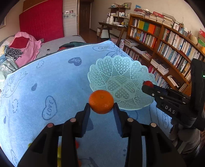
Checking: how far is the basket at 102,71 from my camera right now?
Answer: 27.4 cm
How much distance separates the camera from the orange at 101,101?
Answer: 10.8 cm
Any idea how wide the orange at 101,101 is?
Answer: 3.6 cm
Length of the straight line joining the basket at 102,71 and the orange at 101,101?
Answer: 18.0 cm
